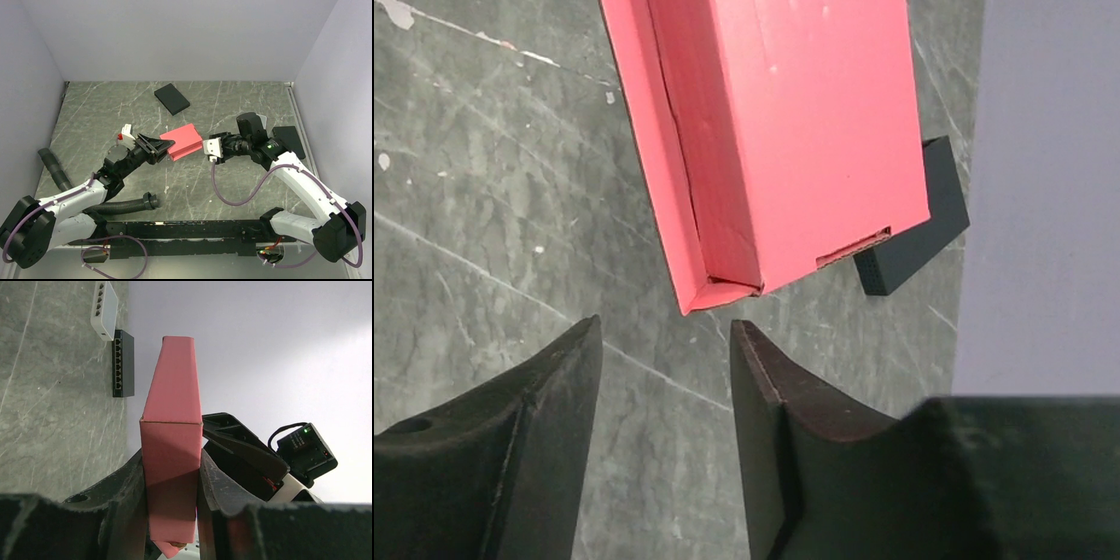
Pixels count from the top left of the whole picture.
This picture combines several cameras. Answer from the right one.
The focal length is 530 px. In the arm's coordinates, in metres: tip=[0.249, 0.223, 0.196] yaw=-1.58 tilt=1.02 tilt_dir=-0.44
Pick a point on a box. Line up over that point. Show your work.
Box: at (780, 126)
Where the gripper would land: (496, 303)
Offset right in the image ~ 0.020 m
Offset up in the image ~ 0.056 m
Image right, in the arm's axes = (cos(yaw), sin(yaw)) = (cos(-1.58), sin(-1.58)) = (-0.009, -1.000)
Image up, in the arm's axes = (-sin(yaw), cos(yaw)) = (1.000, -0.009)
Move = offset right * image right + offset up * image up = 0.020 * (-0.009, -1.000) + 0.056 * (1.000, -0.009) = (0.056, -0.021) m
New position = tip + move = (0.249, 0.223) + (0.056, -0.021) = (0.305, 0.202) m
Length of the move = sqrt(0.056**2 + (-0.021)**2) = 0.060 m
Lined up already (within 0.02 m)? 0.060 >= 0.02, so no
